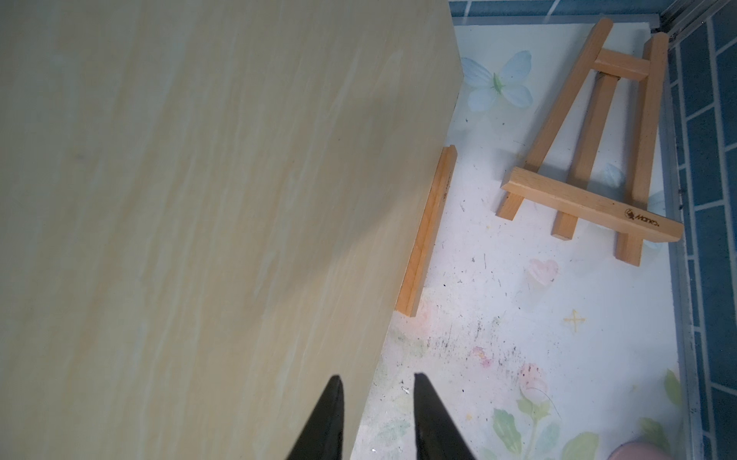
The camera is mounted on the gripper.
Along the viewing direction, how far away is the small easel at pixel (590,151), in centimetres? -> 34.2cm
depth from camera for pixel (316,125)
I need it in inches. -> 5.6in
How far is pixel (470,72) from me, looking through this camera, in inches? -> 15.0in
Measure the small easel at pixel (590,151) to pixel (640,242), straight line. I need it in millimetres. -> 122mm
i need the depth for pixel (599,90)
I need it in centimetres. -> 35.3cm
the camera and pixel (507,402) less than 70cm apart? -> yes
